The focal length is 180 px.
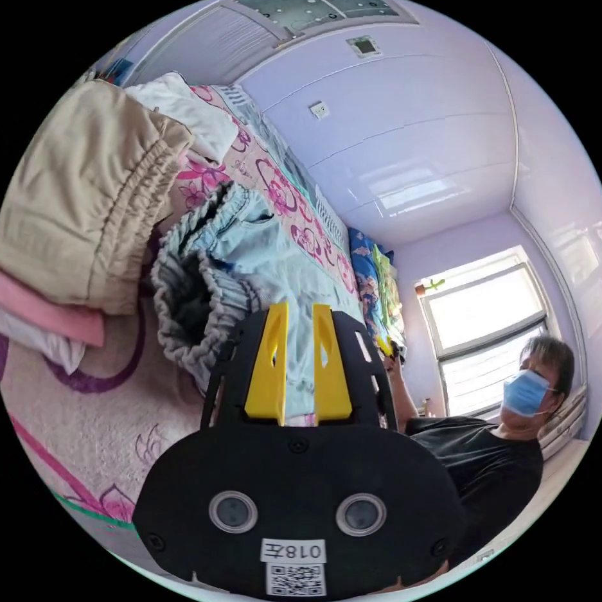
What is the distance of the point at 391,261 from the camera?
1.773 meters

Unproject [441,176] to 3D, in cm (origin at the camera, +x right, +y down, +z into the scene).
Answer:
(122.5, -110.0, 105.0)

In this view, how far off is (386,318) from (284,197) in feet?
3.291

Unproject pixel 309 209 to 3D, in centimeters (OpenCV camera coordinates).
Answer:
(4.4, -46.6, 84.9)

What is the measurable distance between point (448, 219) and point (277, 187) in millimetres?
1946

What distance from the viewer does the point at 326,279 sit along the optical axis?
752 mm

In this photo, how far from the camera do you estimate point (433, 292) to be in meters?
1.551

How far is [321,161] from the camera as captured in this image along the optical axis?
1.113m

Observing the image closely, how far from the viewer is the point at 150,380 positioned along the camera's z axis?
141 mm

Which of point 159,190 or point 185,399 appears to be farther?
point 185,399

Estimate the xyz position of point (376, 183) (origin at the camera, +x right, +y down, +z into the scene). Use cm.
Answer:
(62.2, -98.4, 124.2)

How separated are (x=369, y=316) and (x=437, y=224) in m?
1.474

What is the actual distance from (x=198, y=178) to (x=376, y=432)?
0.440m

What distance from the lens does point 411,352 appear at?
56.07 inches

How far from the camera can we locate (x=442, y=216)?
1429 millimetres

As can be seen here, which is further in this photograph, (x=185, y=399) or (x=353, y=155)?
(x=353, y=155)

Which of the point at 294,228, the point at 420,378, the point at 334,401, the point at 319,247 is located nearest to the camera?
the point at 334,401

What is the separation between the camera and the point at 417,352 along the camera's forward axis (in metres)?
1.395

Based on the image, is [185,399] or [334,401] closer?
[334,401]

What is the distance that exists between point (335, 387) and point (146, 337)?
0.202 m

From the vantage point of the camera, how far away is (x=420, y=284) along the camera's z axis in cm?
164.2

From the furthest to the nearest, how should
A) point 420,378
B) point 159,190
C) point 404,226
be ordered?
point 404,226 > point 420,378 > point 159,190

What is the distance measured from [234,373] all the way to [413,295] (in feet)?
6.288
